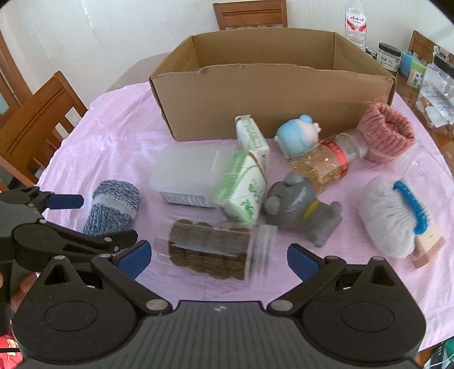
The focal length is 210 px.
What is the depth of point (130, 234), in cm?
18.4
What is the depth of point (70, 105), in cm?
55.9
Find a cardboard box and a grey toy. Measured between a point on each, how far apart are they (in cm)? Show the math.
Cardboard box: pixel (275, 75), depth ≈ 18.1 cm
Grey toy: pixel (292, 206), depth ≈ 16.2 cm
Gap across the image ≈ 12.8 cm
Depth gap = 18.1 − 16.2 = 1.9 cm
Total distance = √(gap across the image² + depth gap²) = √(12.8² + 1.9²) = 12.9 cm
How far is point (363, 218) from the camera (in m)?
0.16
